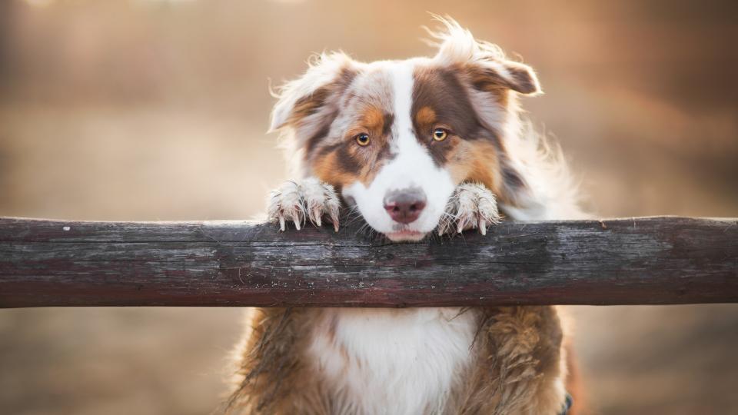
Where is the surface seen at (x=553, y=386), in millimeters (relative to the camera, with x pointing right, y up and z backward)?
(809, -785, -2600)

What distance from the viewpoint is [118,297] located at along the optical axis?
2188mm

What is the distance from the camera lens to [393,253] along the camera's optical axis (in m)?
2.26

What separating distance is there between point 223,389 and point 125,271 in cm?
489

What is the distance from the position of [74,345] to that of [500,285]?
19.8 ft

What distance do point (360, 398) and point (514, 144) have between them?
147 cm

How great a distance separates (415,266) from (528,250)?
423mm

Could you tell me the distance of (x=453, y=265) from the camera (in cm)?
222

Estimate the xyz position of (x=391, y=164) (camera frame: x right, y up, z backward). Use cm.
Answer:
(9, 18, -246)

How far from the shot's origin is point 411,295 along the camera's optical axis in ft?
7.31

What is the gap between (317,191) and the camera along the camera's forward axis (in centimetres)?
245

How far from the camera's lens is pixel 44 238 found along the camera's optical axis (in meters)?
2.15

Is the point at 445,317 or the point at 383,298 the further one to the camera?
the point at 445,317

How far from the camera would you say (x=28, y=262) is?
213 cm

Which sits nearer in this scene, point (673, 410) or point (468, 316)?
point (468, 316)

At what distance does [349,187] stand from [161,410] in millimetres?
4488

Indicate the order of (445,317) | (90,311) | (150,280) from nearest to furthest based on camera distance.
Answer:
(150,280), (445,317), (90,311)

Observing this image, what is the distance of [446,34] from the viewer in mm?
3289

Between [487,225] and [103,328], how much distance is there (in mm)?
6153

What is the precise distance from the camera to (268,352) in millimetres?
2670

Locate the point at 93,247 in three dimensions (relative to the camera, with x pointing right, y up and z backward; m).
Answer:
(-1.00, -0.14, -2.16)

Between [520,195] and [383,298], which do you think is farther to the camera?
[520,195]

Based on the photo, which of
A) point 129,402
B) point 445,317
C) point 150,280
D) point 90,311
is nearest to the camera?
point 150,280
